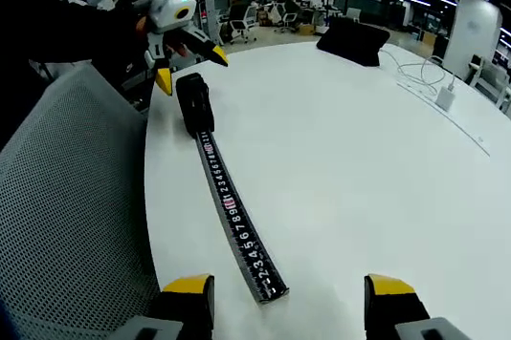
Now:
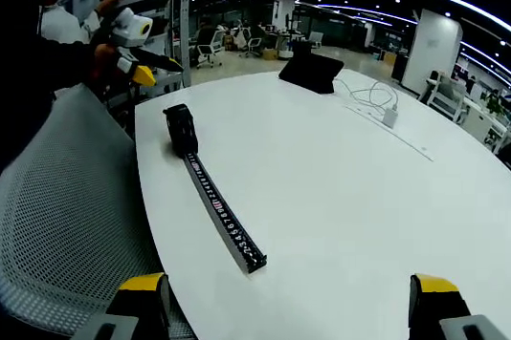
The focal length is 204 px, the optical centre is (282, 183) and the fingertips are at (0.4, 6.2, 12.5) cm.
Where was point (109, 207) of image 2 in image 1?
[106, 207]
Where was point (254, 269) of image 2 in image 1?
[269, 300]
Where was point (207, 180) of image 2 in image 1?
[220, 166]
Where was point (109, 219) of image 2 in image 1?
[104, 223]
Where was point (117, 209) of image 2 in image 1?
[114, 210]
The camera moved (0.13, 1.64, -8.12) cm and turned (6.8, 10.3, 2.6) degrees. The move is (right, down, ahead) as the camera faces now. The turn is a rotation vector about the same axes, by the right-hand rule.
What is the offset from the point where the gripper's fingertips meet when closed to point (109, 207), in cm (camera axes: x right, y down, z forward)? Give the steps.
Match in image 1: (106, 207)
Lens distortion: too large to triangulate
Depth ≈ 20.4 cm
Right of the camera ≈ -24.0 cm
Down from the camera ≈ 3.4 cm
Offset = (right, down, depth) − fingertips = (-24.0, 3.4, 20.4) − (0.4, 6.2, 12.5) = (-24.4, -2.8, 7.9) cm
Would the fingertips close on that exact spot? no
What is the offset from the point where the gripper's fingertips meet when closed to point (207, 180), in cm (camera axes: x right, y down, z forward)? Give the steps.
Match in image 1: (220, 166)
Lens distortion: too large to triangulate
Depth ≈ 30.0 cm
Right of the camera ≈ -11.7 cm
Down from the camera ≈ -0.5 cm
Offset = (right, down, depth) − fingertips = (-11.7, -0.5, 30.0) − (0.4, 6.2, 12.5) = (-12.1, -6.7, 17.5) cm
Would the fingertips close on that exact spot? no
